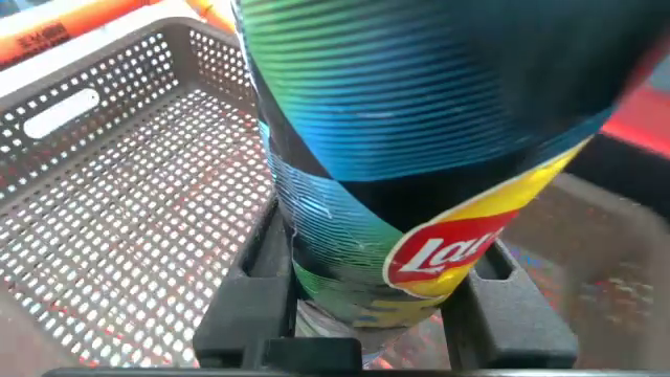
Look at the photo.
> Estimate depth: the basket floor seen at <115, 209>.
33.2 centimetres
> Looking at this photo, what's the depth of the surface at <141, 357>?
27.2 centimetres
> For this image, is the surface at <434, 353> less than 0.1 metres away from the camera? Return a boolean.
False
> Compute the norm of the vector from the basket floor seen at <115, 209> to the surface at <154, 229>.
4.8 centimetres
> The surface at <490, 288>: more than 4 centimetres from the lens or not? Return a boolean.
True
